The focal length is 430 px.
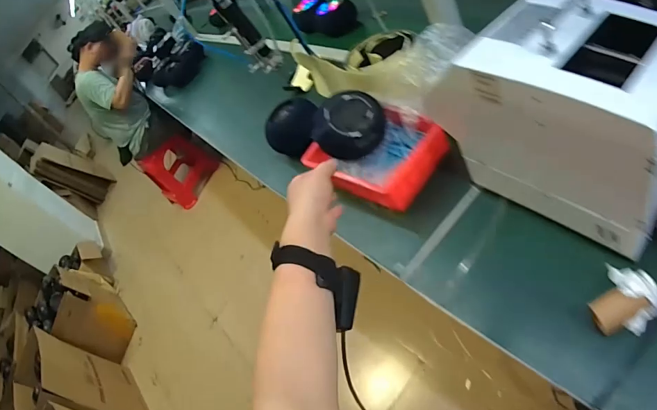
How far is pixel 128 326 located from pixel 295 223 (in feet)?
7.754

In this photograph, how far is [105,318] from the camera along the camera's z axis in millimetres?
2281

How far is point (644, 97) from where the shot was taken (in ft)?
1.040

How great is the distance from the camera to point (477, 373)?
3.897 feet

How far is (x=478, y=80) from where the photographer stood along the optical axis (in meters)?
0.453

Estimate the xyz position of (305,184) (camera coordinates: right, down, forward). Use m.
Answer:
(-0.026, -0.023, 0.485)

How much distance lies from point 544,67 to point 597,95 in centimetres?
7.3

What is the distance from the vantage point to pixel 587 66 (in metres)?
0.430

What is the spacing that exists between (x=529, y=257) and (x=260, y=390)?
0.415 m

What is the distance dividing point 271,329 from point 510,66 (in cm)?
35.5

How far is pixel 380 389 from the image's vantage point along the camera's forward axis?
1.367m

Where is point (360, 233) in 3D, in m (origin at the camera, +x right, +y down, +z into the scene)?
(0.055, 0.050, 0.742)

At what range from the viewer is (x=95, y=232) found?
3083 mm

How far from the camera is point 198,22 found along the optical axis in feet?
8.347

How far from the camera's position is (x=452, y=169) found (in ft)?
2.406

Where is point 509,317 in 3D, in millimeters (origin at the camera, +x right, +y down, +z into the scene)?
(246, 155, 534)
